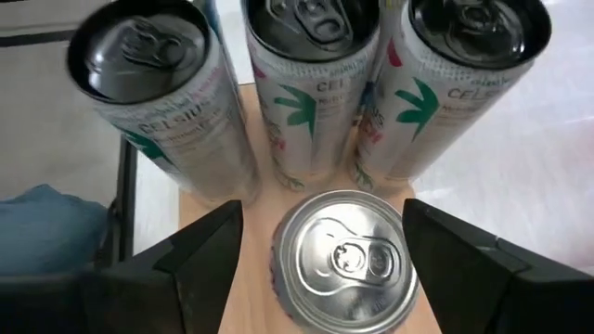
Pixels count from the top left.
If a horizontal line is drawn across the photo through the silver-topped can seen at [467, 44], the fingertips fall below it.
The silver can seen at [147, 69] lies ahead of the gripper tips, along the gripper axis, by 0.02 m.
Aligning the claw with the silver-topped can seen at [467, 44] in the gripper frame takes 0.06 m right and 0.06 m up.
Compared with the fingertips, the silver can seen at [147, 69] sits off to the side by 0.07 m left.
